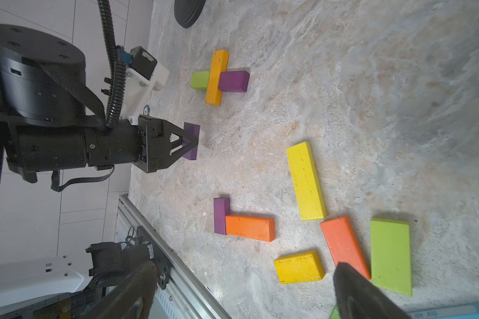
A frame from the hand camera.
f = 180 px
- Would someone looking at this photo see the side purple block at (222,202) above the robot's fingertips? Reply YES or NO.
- YES
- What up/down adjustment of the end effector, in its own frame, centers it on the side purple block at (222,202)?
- 11.4 cm down
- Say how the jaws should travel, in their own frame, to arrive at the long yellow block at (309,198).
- 8.0 cm to the right, then 4.8 cm down, then 12.5 cm forward
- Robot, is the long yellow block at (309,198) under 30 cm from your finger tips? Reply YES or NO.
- YES
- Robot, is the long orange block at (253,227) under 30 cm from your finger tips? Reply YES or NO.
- YES
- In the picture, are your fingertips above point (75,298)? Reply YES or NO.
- YES
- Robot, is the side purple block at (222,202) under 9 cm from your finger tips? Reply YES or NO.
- NO
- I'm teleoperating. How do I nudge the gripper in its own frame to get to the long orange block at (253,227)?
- 1.2 cm to the right, then 11.8 cm down, then 15.0 cm forward
